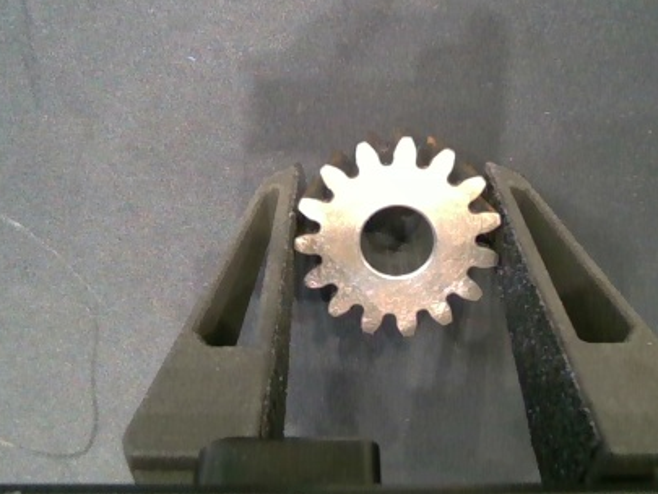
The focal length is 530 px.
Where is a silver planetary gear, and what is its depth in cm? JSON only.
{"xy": [400, 190], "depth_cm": 11.2}
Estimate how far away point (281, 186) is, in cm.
11.2
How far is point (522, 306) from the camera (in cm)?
9.3
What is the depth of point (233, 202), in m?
0.132
